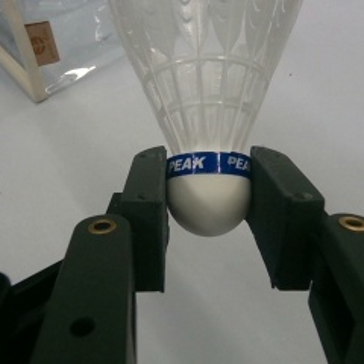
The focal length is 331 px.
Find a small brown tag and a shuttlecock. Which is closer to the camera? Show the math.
Small brown tag: at (41, 43), depth ≈ 24.0 cm
Shuttlecock: at (208, 106), depth ≈ 9.7 cm
Depths: 9.7 < 24.0
Closer to the camera: shuttlecock
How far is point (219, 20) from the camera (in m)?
0.090
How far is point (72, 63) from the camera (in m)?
0.297
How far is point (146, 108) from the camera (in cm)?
25.7
